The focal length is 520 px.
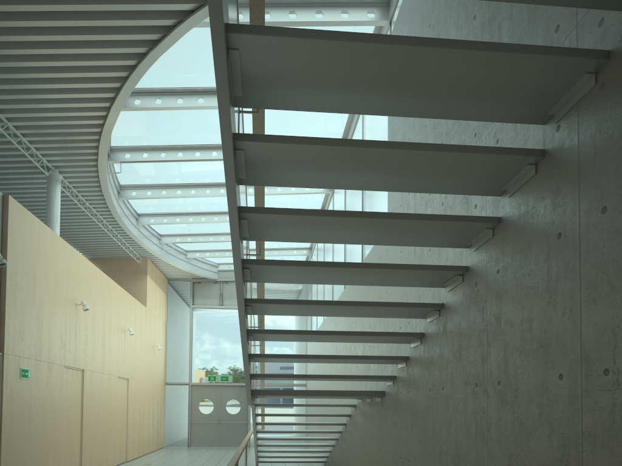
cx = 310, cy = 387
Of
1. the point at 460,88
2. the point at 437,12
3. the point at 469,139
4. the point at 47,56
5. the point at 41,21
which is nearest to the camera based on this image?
the point at 460,88

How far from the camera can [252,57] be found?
2057 mm

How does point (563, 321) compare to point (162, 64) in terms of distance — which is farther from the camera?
point (162, 64)

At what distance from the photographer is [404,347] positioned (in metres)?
5.08

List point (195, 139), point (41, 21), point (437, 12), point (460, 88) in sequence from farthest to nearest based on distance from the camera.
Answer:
point (195, 139)
point (41, 21)
point (437, 12)
point (460, 88)

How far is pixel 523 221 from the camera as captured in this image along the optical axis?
2.73 meters

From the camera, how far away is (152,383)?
15.2 meters

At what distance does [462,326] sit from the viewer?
357 centimetres

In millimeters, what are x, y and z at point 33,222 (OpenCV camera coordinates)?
(-3976, -2367, 7399)

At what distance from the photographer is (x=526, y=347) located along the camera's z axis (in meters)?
2.68

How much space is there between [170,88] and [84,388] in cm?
528

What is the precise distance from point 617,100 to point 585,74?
23 cm

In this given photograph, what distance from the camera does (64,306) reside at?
8.54 metres

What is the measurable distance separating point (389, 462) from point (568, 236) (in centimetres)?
364

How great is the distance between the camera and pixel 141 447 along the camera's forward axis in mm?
13941

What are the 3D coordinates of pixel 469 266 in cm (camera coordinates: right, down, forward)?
(106, -81, 346)

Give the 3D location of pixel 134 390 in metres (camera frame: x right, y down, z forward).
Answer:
(-4.50, 0.08, 13.17)

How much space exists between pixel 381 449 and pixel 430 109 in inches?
164

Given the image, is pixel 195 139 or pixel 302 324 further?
pixel 302 324

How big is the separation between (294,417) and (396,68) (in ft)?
51.5

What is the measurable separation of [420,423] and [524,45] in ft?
9.86

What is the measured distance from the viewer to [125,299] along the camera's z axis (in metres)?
12.2
